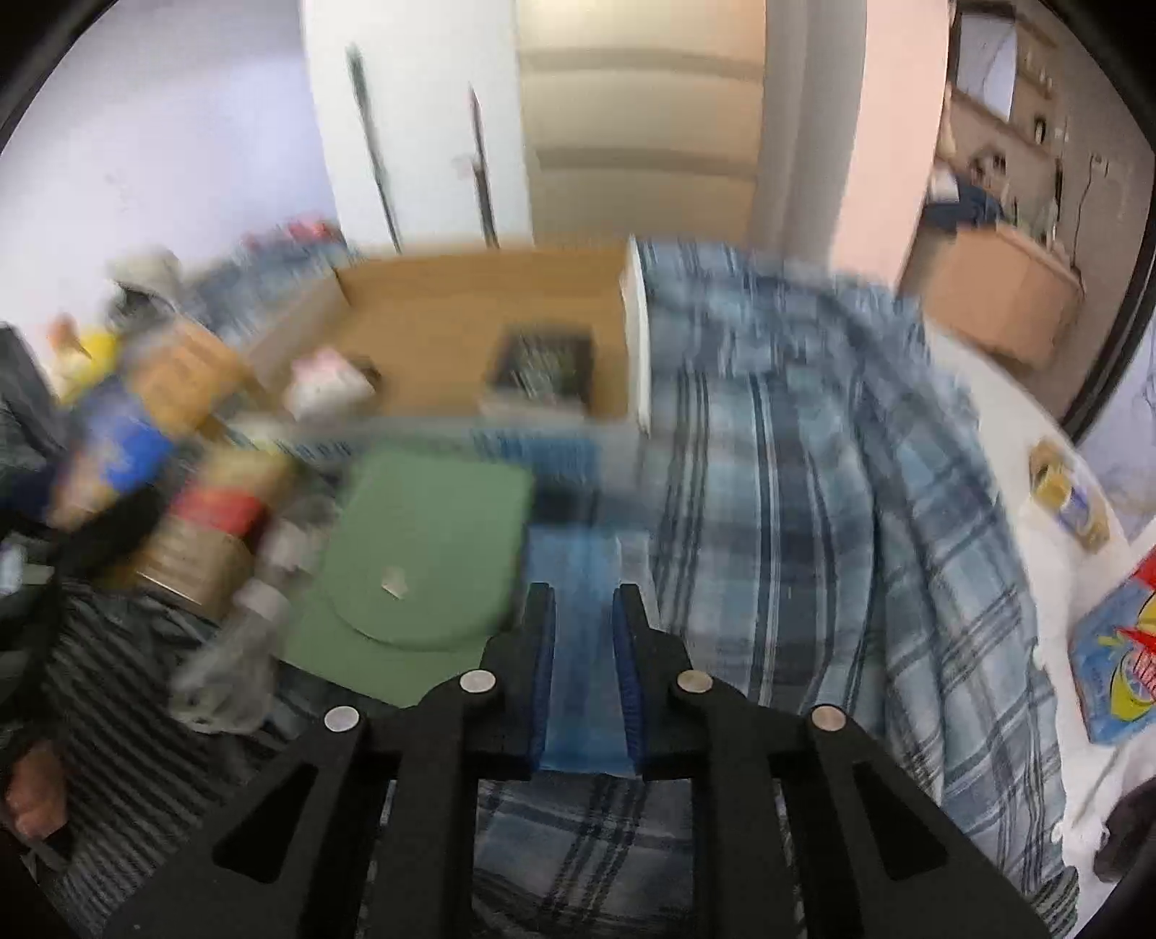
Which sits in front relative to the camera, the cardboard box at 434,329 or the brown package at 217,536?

the brown package

